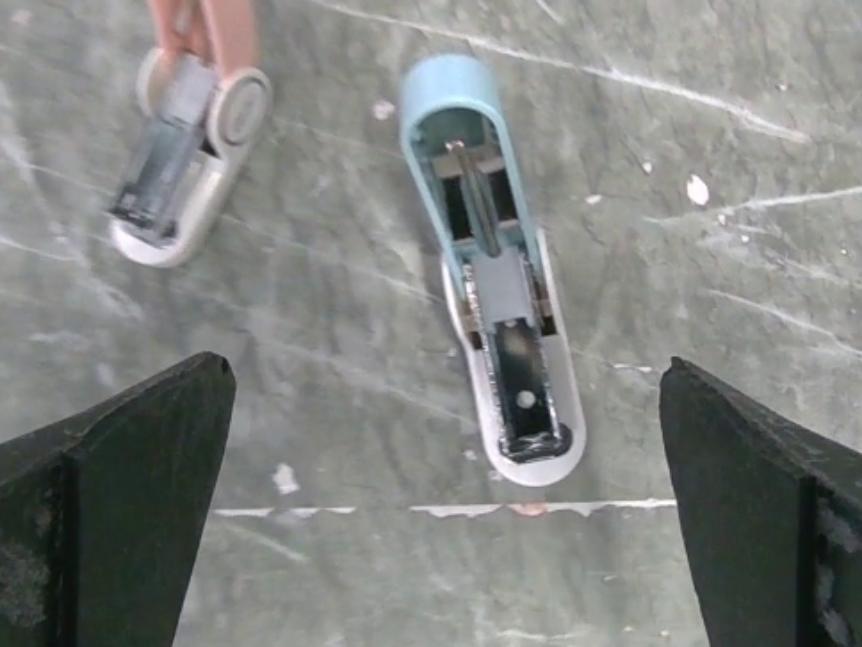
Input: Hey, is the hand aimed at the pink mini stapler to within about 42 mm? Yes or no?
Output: No.
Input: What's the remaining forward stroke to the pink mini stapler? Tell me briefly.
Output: About 100 mm along the axis.
